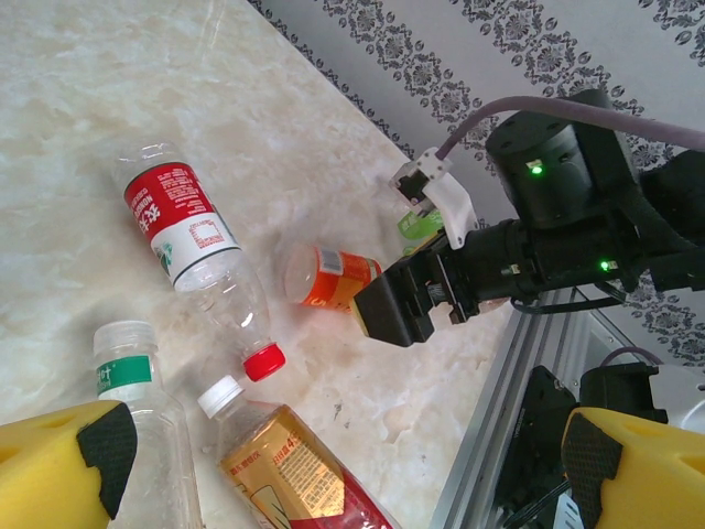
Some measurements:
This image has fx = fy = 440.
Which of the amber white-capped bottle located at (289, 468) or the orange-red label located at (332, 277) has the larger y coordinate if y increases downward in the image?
the amber white-capped bottle
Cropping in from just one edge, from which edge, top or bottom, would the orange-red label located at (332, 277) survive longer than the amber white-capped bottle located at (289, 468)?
bottom
